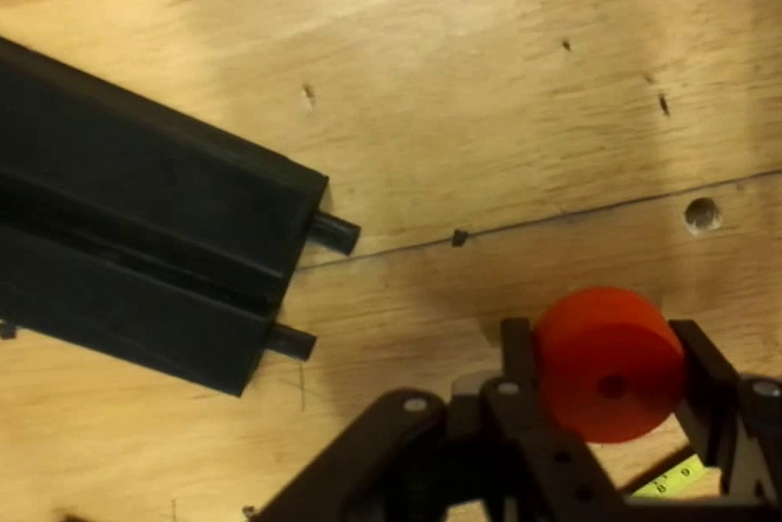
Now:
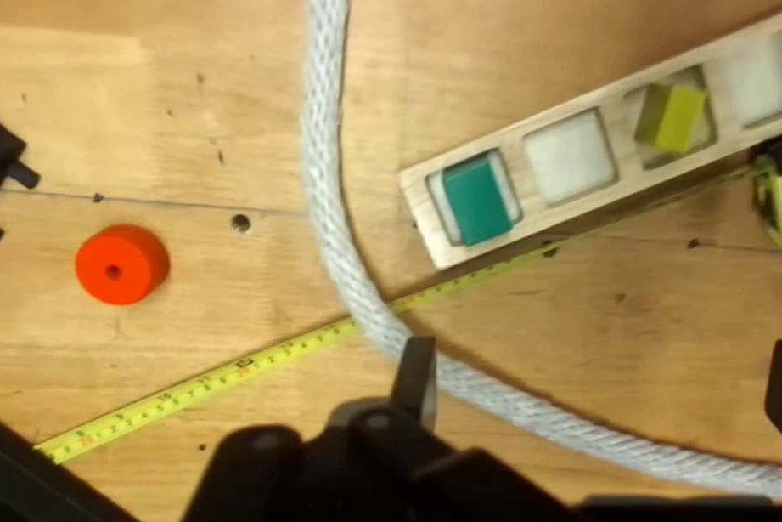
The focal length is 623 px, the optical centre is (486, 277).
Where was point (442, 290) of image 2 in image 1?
out of view
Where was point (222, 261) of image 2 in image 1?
[672, 287]
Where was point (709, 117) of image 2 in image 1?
out of view
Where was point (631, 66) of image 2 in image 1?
out of view
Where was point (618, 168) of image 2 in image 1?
out of view
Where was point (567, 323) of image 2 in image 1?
out of view
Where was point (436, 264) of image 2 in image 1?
out of view
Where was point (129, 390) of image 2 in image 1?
out of view
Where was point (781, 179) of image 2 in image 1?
out of view
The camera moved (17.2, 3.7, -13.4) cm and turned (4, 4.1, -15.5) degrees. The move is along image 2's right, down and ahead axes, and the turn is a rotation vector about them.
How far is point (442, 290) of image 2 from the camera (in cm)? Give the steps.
Same point in image 1: out of view, so can't triangulate
Estimated depth: about 32.9 cm
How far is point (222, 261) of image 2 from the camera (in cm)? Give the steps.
Same point in image 1: (672, 287)
Lens distortion: small
Corrected for the turn = (672, 287) rotated by (-4, -4.1, 15.5) degrees = (611, 372)
Parallax in x = 611 - 222 = 389 px
Pixels from centre = 611 - 486 = 125 px
Depth = (focal length * move right - pixels from centre * move ahead) / parallax = (623 * 17.2 - 125 * (-13.4)) / 389 = (10715.6 - (-1675)) / 389 = 12390.6 / 389 = 31.9 cm
